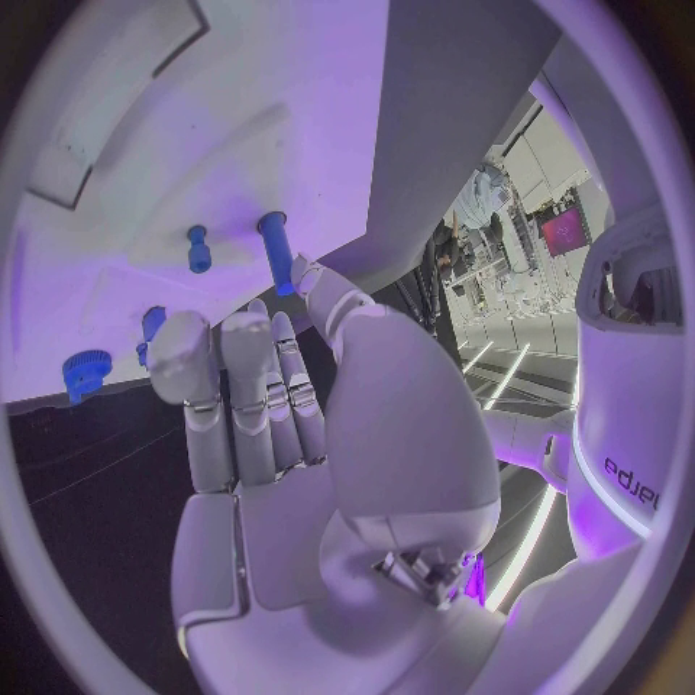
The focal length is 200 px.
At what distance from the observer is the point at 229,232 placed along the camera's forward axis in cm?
10.8

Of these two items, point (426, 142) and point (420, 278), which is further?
point (420, 278)

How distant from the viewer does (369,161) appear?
4.55 inches

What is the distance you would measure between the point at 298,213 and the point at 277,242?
36 millimetres

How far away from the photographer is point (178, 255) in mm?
96

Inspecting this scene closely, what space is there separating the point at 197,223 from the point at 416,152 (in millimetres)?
163

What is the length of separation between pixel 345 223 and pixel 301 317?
1.001ft

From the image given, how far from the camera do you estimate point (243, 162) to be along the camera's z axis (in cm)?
7.3

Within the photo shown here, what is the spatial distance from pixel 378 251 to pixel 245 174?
25.2 centimetres

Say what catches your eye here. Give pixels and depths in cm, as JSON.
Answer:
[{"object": "small blue peg", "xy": [277, 251], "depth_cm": 11.0}]

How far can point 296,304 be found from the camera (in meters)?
0.345

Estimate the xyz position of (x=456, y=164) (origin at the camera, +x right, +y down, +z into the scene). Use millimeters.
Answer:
(123, -155, 151)

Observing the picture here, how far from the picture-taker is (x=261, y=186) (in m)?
0.092

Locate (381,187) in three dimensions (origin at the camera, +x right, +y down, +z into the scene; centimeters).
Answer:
(3.6, -11.3, 14.9)

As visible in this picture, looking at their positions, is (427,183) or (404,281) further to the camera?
(404,281)

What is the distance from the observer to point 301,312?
0.411 metres

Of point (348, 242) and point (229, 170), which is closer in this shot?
point (229, 170)

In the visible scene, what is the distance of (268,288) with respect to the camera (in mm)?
225
